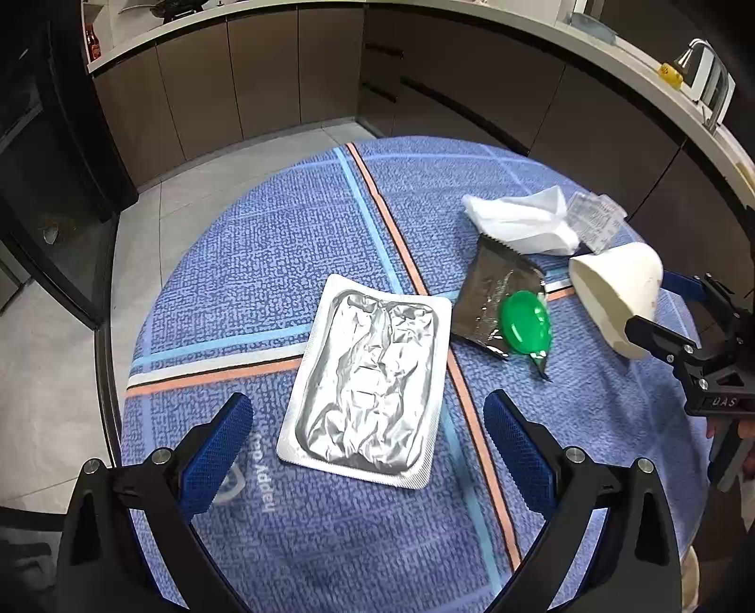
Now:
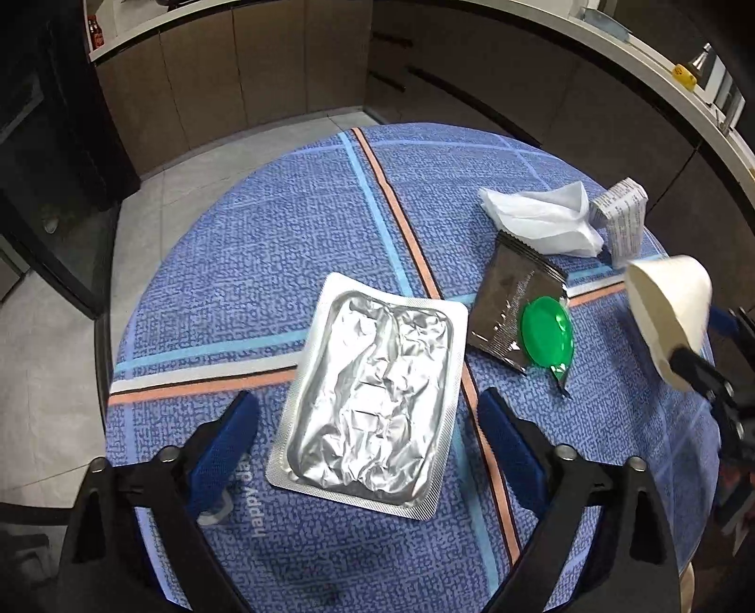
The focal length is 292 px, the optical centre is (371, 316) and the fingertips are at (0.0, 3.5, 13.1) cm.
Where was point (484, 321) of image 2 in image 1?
[467, 314]
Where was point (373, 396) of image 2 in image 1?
[370, 378]
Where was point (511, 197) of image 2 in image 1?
[492, 203]
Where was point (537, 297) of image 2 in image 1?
[515, 292]
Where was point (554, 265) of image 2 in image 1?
[533, 263]
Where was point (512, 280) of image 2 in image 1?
[492, 278]
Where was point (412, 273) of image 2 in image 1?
[402, 273]
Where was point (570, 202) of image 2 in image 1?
[547, 205]
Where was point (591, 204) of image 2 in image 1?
[567, 206]
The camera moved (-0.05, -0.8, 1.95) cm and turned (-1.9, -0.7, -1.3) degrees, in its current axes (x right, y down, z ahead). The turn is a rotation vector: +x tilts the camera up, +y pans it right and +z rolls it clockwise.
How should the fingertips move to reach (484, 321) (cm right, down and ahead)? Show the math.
In image 1: (467, 314)
Lens distortion: too large to triangulate
Depth ≈ 13.6 cm
Right of the camera ≈ 5.6 cm
Down from the camera ≈ 0.3 cm
Offset = (right, down, depth) - fingertips = (5.6, 0.3, 13.6) - (0.0, 3.5, 13.1) = (5.6, -3.2, 0.5) cm
Would closing now pinch that exact spot? no
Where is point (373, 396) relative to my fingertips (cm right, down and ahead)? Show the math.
In image 1: (370, 378)
Lens distortion: small
With the camera's turn undone = (370, 378) rotated by (1.9, 0.7, 1.3) degrees = (372, 368)
Shift in y = 368 - 396 = -28 px
Pixels from centre = 368 - 316 = 52 px
Depth = (focal length · move down - pixels from centre · move ahead) / shift = (292 · (-0.8) - 52 · 1.95) / (-28) = (-233.6 - 101.4) / (-28) = -335 / (-28) = 12.0 cm
Right of the camera = (x - centre x) · depth / focal length = (373 - 371) · 12.0 / 292 = 0.1 cm
Down from the camera = (y - centre y) · depth / focal length = (396 - 316) · 12.0 / 292 = 3.3 cm
Offset = (right, down, depth) - fingertips = (0.1, 3.3, 12.0) - (0.0, 3.5, 13.1) = (0.1, -0.2, -1.1) cm
Would closing now pinch that exact spot? yes
